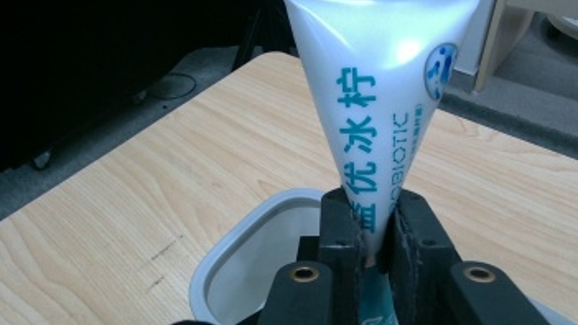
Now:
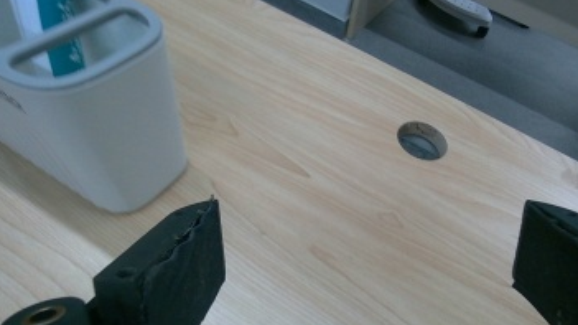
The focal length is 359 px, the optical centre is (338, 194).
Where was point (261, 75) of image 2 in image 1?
[531, 244]
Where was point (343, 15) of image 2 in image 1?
[472, 69]
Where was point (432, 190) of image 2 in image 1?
out of view
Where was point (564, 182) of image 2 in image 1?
out of view
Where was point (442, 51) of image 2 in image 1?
out of view
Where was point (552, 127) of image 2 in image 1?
out of view
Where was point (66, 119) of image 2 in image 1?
out of view
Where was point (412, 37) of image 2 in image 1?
[550, 77]
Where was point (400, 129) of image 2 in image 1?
out of view
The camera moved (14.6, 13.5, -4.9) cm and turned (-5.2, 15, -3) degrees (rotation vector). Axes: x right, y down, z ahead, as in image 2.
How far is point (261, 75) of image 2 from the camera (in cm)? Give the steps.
Same point in image 1: (531, 244)
Lens distortion: small
Without the rotation = (531, 244) rotated by (5.2, -15, 3) degrees = (420, 214)
Disparity in x = 420 - 261 = 159 px
Pixels from centre = 420 - 338 = 82 px
Depth = (focal length × move right - pixels from centre × move ahead) / disparity = (359 × 14.6 - 82 × (-4.9)) / 159 = (5241.4 - (-401.8)) / 159 = 5643.2 / 159 = 35.5 cm
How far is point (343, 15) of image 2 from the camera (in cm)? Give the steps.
Same point in image 1: (472, 69)
Lens distortion: small
Without the rotation = (472, 69) rotated by (5.2, -15, 3) degrees = (382, 45)
Disparity in x = 382 - 343 = 39 px
Pixels from centre = 382 - 338 = 44 px
Depth = (focal length × move right - pixels from centre × move ahead) / disparity = (359 × 14.6 - 44 × (-4.9)) / 39 = (5241.4 - (-215.6)) / 39 = 5457 / 39 = 139.9 cm
